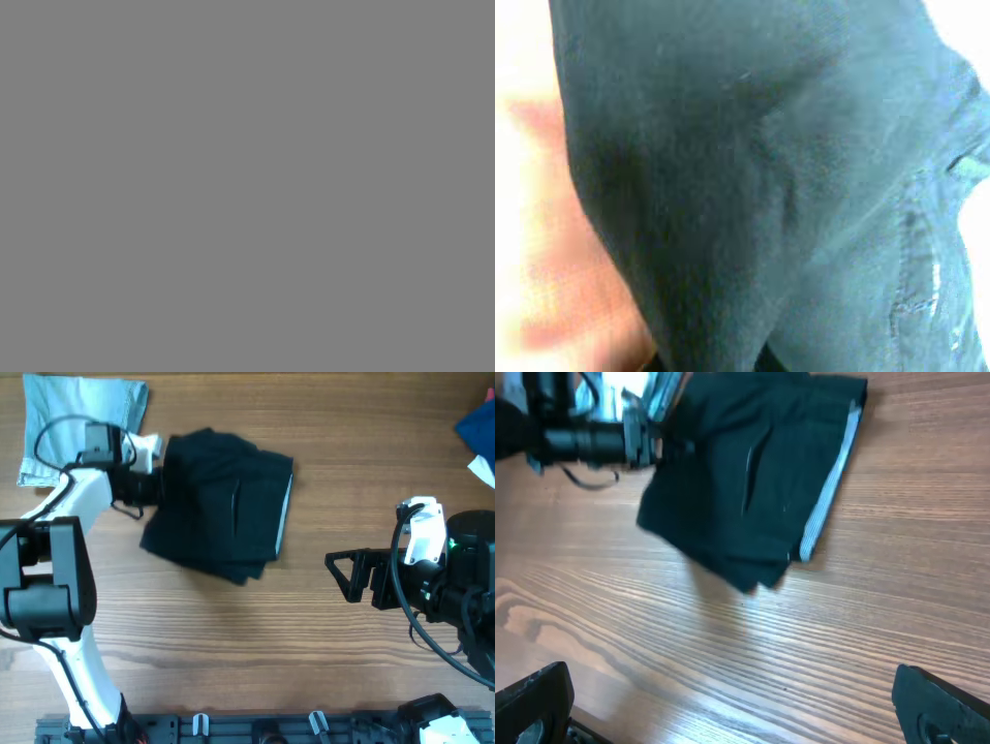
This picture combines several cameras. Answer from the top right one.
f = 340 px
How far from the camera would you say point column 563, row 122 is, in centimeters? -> Maybe 9.6cm.
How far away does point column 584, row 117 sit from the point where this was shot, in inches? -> Roughly 3.7in.
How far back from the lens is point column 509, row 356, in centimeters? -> Around 9.0cm.
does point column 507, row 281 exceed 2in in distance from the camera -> Yep.
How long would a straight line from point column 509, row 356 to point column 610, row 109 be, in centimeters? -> Around 7.7cm, point to point.
